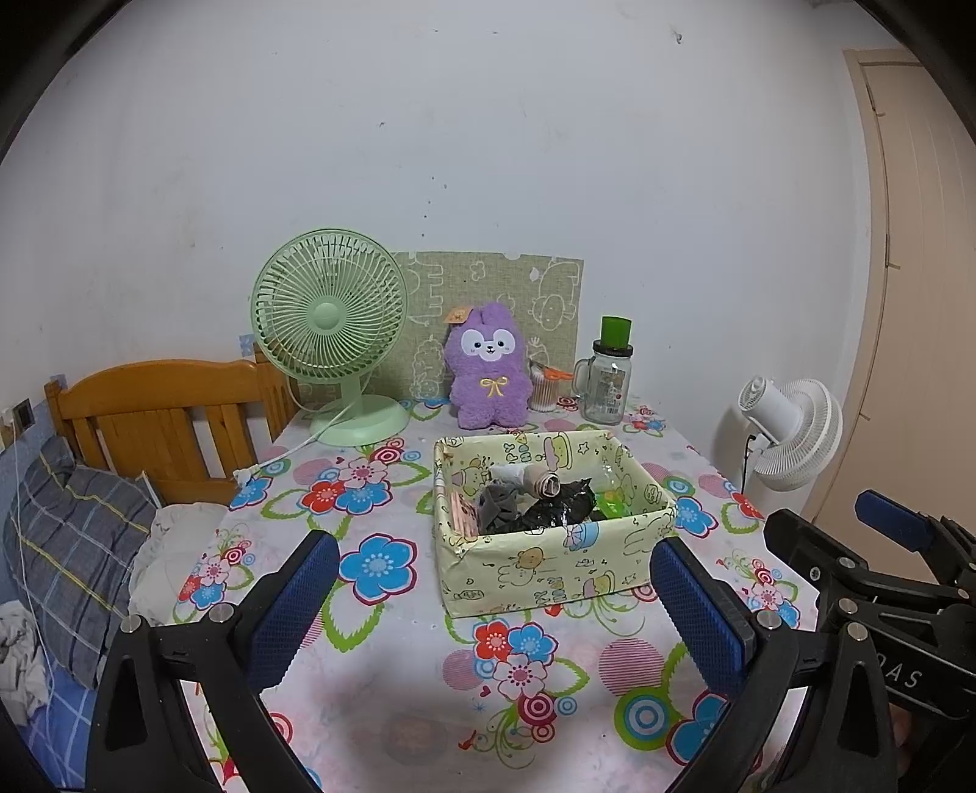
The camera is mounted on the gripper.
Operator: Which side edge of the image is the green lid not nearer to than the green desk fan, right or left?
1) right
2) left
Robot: 2
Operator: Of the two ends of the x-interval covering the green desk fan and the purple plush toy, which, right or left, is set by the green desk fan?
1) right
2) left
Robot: 2
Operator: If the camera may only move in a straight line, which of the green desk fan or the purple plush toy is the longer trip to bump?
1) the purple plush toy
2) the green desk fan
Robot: 1
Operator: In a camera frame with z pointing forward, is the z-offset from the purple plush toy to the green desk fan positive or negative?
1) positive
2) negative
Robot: 2
